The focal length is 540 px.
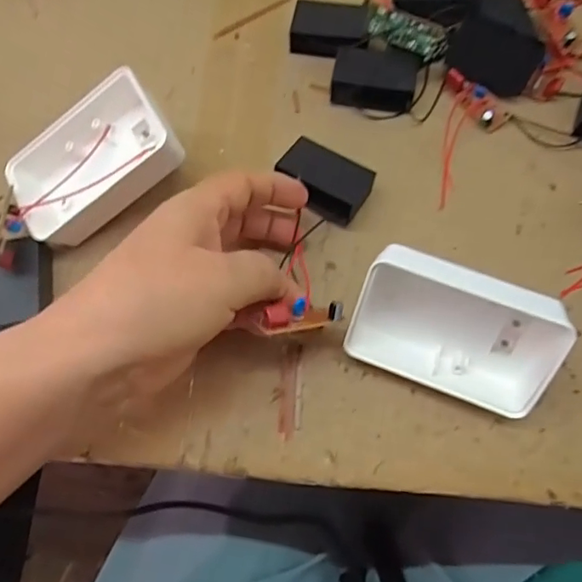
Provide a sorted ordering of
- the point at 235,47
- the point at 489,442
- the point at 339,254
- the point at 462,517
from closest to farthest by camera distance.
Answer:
the point at 489,442, the point at 339,254, the point at 235,47, the point at 462,517

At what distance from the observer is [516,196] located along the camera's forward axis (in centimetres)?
30.7

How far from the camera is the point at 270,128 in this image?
1.080ft

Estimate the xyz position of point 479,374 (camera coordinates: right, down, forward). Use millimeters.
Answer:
(91, 40, 262)

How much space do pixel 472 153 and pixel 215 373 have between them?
7.55 inches

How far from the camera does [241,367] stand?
277 millimetres

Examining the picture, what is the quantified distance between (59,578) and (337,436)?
1.699ft

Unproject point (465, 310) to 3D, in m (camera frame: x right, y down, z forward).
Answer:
(0.082, 0.009, 0.256)

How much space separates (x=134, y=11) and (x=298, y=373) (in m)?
0.27

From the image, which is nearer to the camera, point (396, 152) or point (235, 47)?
point (396, 152)

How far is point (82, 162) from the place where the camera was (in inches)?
11.74

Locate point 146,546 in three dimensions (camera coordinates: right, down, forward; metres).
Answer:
(-0.114, 0.202, 0.430)

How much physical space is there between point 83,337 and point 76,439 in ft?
0.32

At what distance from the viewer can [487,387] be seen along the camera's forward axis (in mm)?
259

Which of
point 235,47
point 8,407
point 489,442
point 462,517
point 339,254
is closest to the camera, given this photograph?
point 8,407

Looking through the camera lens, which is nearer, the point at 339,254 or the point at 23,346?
the point at 23,346

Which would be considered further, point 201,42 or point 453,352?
point 201,42

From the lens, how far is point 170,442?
26.8 centimetres

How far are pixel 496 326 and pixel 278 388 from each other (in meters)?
0.11

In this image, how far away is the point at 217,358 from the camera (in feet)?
0.91

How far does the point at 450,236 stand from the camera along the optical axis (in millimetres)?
302

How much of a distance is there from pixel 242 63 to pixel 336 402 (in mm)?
219

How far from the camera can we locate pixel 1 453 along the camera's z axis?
20.2 cm
